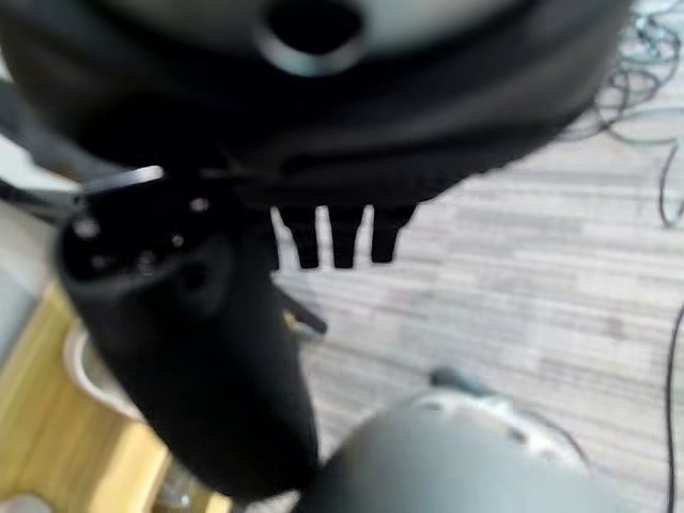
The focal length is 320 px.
the spot at (437, 446) camera depth:
101 millimeters
3D dist the spot at (111, 368) to the spot at (401, 491):
79 millimeters
the spot at (539, 35) distance from lens:
41 millimeters
the spot at (417, 157) range from camera:
55 millimeters
Euclidean the spot at (437, 446)–the spot at (393, 415):
25 millimeters
real distance the spot at (417, 157) to the spot at (63, 335):
591 millimeters
depth reading for the spot at (393, 415):
125 millimeters
